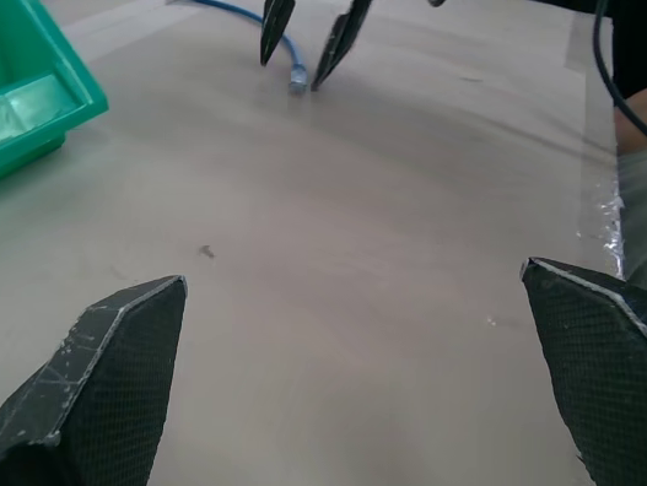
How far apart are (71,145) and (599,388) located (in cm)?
26.2

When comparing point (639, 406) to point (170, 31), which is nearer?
point (639, 406)

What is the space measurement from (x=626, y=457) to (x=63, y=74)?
26.3cm

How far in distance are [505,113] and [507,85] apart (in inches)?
2.24

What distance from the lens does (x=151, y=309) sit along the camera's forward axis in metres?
0.080

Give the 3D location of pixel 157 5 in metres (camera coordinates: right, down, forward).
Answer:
(-0.150, -0.215, 0.437)

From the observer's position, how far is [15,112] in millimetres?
218

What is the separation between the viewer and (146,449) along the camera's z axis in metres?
0.075

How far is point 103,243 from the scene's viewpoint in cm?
20.0

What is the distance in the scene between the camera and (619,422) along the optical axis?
0.230 ft

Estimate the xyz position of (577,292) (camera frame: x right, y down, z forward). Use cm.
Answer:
(4.3, 0.8, 8.2)

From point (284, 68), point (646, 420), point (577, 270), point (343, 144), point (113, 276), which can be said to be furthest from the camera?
point (284, 68)

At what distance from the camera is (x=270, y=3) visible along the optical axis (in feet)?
1.044

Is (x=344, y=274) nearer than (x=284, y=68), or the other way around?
(x=344, y=274)

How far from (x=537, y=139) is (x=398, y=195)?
0.136m

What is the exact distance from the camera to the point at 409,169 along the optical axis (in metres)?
0.273

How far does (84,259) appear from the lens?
19.1 cm

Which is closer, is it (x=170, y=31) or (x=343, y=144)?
(x=343, y=144)

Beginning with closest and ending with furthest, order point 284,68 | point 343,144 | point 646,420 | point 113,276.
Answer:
point 646,420 → point 113,276 → point 343,144 → point 284,68

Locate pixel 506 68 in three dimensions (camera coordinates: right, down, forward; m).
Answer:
(0.156, -0.150, 0.419)

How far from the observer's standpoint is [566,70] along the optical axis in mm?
436

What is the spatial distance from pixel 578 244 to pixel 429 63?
0.724ft
